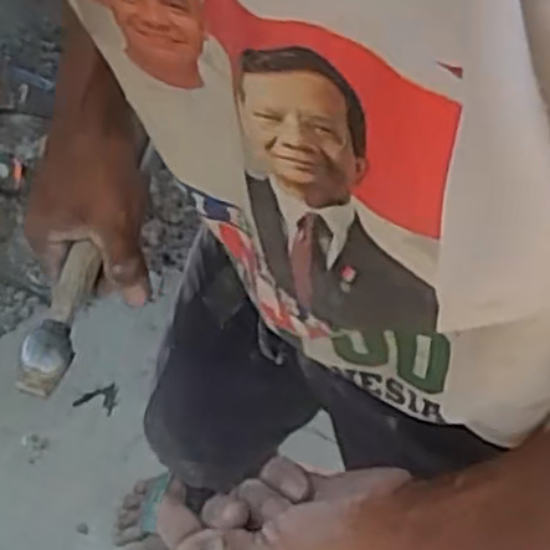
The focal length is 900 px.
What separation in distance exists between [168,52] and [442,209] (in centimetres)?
13.3

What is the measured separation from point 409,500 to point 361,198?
215 millimetres

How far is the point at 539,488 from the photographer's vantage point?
42.2cm

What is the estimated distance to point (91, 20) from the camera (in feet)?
1.20

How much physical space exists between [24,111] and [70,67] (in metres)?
1.20

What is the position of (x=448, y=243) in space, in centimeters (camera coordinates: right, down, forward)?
(5.0, -0.9, 26.9)

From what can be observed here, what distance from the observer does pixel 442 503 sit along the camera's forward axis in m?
0.45

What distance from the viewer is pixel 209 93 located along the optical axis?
1.132 ft

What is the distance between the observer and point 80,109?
563 millimetres

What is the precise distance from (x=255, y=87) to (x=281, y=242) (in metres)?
0.09

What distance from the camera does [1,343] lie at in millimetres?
1551

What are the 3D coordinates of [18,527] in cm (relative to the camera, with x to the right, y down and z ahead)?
(-39.7, 38.7, 136.2)

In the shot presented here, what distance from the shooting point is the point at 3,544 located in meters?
1.35

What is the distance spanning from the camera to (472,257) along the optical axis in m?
0.26

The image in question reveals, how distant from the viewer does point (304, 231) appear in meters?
0.33

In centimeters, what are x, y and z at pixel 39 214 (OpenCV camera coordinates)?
(-15.3, -3.9, 56.4)

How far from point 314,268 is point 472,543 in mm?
169
